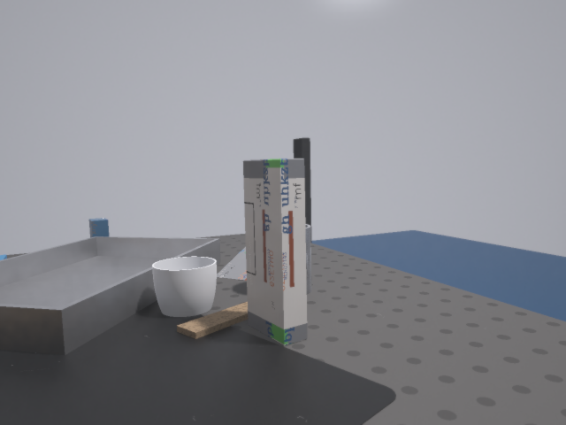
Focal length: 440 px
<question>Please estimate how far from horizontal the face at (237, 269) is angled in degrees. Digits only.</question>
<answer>18</answer>
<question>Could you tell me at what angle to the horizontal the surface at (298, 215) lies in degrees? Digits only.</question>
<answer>90</answer>
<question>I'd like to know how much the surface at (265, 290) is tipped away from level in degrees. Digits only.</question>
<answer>90</answer>
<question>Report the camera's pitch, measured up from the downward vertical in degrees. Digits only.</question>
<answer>84</answer>
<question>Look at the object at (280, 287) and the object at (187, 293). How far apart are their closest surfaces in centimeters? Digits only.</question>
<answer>5</answer>
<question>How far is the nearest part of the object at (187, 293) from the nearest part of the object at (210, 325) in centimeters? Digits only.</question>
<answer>2</answer>
